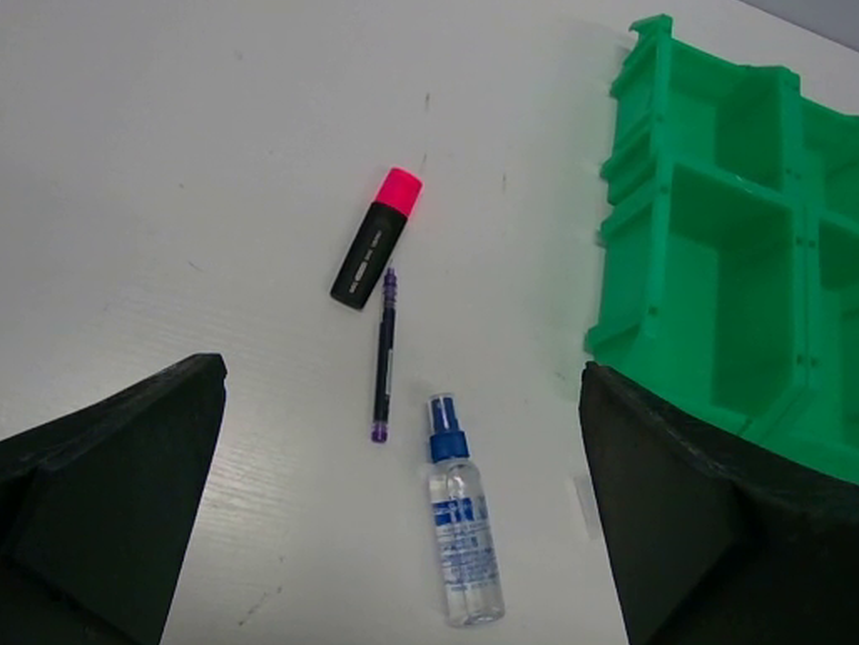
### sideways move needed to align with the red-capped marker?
2.0 cm to the left

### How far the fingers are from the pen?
Approximately 26.1 cm

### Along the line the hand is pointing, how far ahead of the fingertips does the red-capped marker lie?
Approximately 24.3 cm

